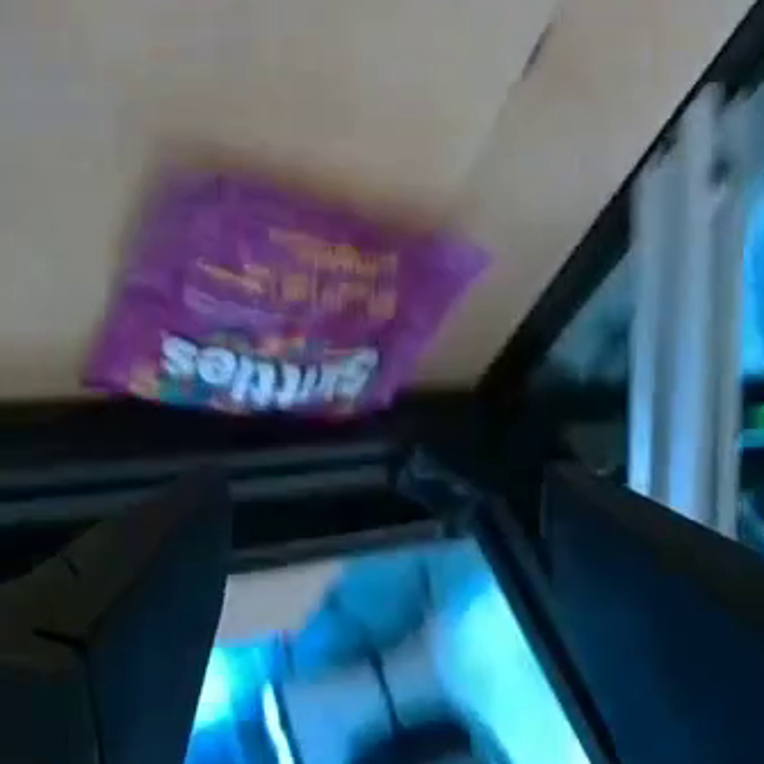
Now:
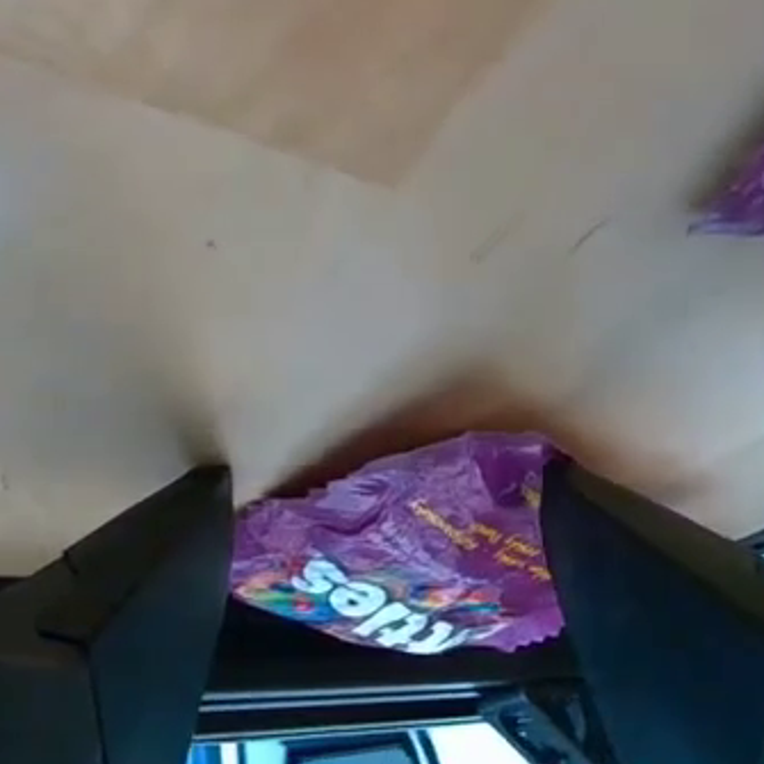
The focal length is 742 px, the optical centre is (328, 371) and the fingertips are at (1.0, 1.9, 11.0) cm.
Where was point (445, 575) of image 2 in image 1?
[261, 318]
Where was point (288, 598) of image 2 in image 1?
[170, 384]
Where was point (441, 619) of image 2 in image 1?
[283, 363]
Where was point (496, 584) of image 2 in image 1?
[305, 316]
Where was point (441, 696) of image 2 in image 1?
[356, 473]
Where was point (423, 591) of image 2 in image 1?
[255, 340]
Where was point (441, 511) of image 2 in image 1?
[220, 263]
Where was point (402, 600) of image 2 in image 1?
[246, 354]
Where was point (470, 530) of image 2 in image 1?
[250, 273]
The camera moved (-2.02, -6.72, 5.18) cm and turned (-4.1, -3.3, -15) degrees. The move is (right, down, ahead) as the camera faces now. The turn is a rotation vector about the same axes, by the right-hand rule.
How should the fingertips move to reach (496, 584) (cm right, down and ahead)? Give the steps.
Match in image 1: (305, 316)
Lens distortion: small
Without the rotation = (305, 316) rotated by (4.1, 3.3, 15) degrees = (369, 264)
Disparity in y = 264 - 584 = -320 px
Pixels from centre = 264 - 371 = -107 px
Depth = (focal length · move down - pixels from centre · move ahead) / disparity = (742 · (-6.72) - (-107) · 5.18) / (-320) = (-4986.24 - (-554.26)) / (-320) = -4431.98 / (-320) = 13.8 cm
Right of the camera = (x - centre x) · depth / focal length = (496 - 328) · 13.8 / 742 = 3.1 cm
Down from the camera = (y - centre y) · depth / focal length = (584 - 371) · 13.8 / 742 = 4.0 cm
Offset = (right, down, depth) - fingertips = (3.1, 4.0, 13.8) - (1.0, 1.9, 11.0) = (2.1, 2.1, 2.8) cm
Between the fingers? no
